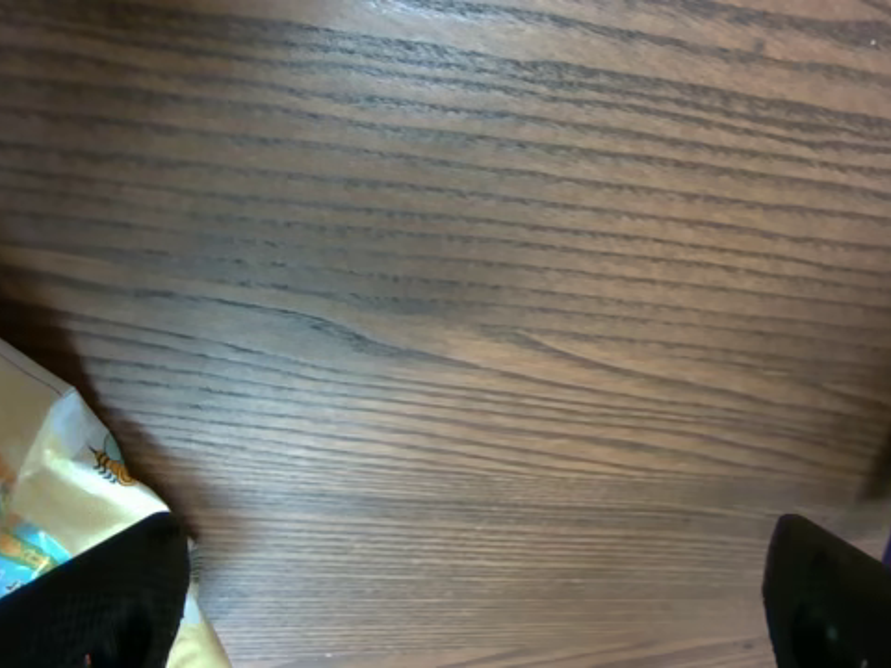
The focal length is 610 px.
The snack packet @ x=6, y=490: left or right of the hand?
Left.

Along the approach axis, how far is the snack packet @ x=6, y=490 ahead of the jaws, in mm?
Approx. 35 mm.

